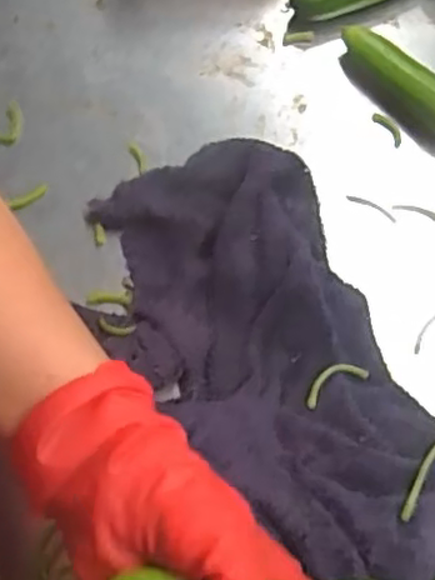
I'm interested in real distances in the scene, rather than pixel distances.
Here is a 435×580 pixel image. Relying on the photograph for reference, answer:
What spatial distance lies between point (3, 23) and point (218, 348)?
0.30 m

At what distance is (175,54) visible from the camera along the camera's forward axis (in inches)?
20.97

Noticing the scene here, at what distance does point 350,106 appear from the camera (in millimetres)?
513

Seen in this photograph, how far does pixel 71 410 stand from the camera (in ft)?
1.07

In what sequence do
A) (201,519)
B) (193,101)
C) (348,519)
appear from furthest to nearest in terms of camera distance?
(193,101) → (348,519) → (201,519)

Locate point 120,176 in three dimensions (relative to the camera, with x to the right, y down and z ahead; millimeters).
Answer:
(-64, -75, 497)

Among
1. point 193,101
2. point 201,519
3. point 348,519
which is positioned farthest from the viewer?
point 193,101

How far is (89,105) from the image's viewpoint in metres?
0.52

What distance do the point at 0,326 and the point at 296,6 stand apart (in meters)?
0.32

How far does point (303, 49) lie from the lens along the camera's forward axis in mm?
532

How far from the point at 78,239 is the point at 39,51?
0.522 ft

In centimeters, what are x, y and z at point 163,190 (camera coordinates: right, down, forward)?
(-3.5, -6.4, 48.0)

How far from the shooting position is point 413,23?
1.768 feet

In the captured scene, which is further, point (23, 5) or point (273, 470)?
point (23, 5)

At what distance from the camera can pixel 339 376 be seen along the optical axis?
0.43 m

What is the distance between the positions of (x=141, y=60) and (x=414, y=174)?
20.8 centimetres

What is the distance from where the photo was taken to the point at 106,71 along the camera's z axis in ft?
1.75

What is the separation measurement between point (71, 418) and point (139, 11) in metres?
0.34

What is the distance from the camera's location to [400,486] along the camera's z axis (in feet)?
1.36

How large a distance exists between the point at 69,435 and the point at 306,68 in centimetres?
31.9

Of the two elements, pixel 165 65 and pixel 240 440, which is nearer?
pixel 240 440

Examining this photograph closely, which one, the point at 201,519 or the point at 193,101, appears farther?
the point at 193,101

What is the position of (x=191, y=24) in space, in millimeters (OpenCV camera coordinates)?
(-19, -198, 545)
